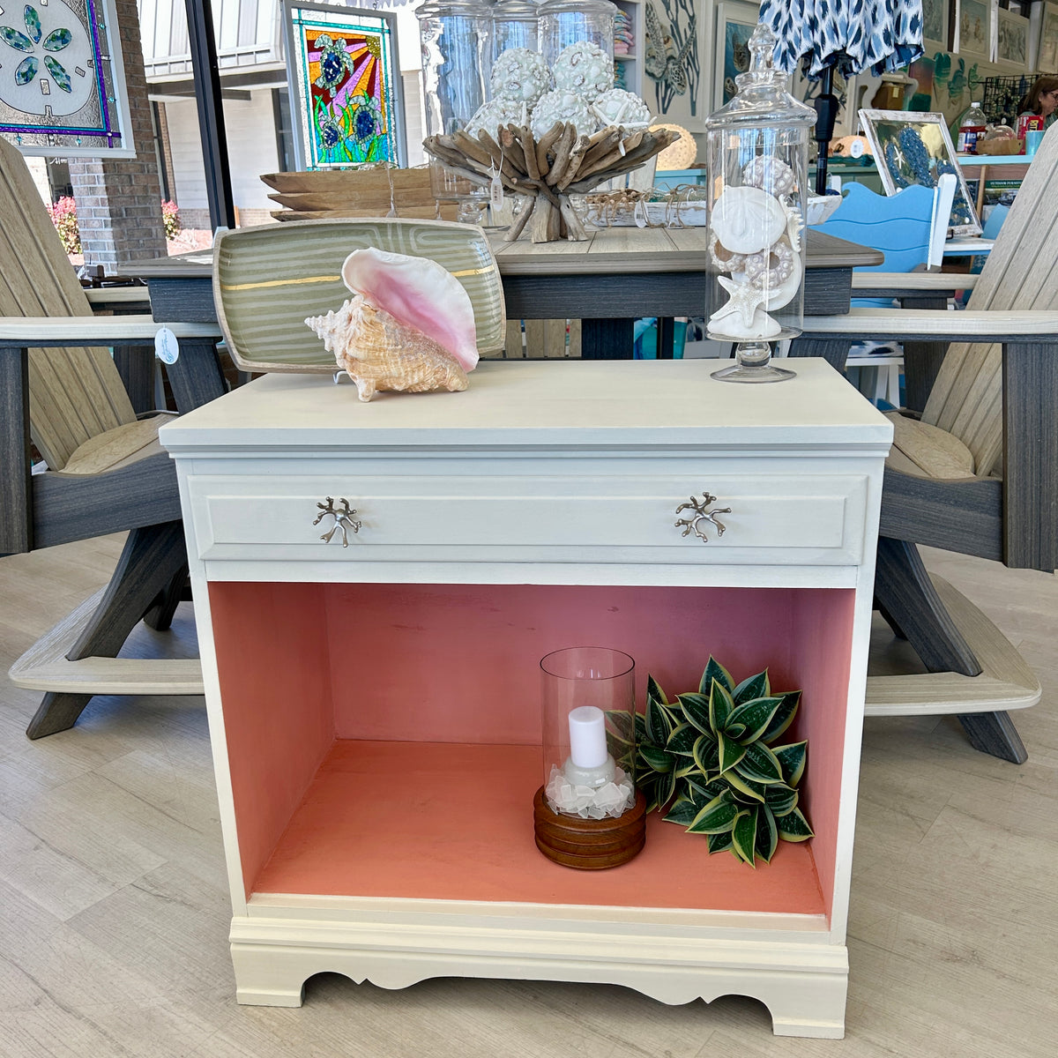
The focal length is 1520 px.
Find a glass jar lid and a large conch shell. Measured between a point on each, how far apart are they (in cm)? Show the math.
Glass jar lid: at (762, 91), depth: about 191.4 cm
Large conch shell: at (400, 326), depth: about 185.9 cm
Gap in the image plane: about 54.3 cm
Depth gap = 191.4 - 185.9 = 5.5 cm
Total distance = sqrt(gap in the image plane^2 + depth gap^2) = sqrt(54.3^2 + 5.5^2) = 54.6 cm
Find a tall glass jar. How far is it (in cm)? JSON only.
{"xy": [756, 216], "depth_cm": 189.5}
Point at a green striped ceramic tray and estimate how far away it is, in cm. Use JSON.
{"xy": [316, 286], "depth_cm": 196.0}
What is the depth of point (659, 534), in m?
1.741
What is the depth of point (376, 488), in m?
1.756
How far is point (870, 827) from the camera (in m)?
2.261
